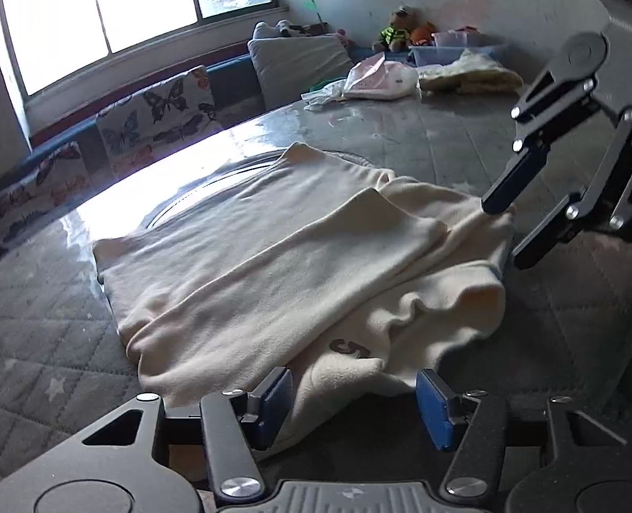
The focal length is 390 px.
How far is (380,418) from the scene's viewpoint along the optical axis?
174 mm

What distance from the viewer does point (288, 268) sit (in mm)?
255

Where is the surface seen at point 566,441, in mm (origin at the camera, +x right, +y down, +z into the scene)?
(51, 38, 60)

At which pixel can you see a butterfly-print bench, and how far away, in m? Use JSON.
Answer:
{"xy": [154, 117], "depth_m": 1.699}

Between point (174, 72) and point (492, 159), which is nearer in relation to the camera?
point (492, 159)

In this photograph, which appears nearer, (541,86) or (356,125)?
(541,86)

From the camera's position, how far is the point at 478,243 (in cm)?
24.1

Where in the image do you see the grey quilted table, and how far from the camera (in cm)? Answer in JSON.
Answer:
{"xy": [29, 333], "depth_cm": 30.8}

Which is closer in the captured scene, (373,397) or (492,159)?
(373,397)

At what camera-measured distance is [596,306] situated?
0.191m

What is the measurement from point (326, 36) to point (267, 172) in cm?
207.9

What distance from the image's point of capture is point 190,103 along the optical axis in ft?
5.849

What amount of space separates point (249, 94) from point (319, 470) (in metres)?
2.158

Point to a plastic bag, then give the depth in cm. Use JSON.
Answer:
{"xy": [383, 81], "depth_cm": 61.4}

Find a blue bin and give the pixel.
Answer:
(451,53)

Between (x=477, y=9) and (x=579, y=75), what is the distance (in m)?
1.921

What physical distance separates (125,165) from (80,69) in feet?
3.773

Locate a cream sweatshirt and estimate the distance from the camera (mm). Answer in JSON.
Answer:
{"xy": [269, 260], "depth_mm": 262}

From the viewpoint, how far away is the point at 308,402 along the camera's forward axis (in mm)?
165

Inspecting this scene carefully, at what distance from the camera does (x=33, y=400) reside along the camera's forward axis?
0.231m

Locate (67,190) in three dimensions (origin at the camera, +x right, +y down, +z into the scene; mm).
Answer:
(-1169, -324, 1531)

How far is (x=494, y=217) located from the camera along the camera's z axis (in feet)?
0.813
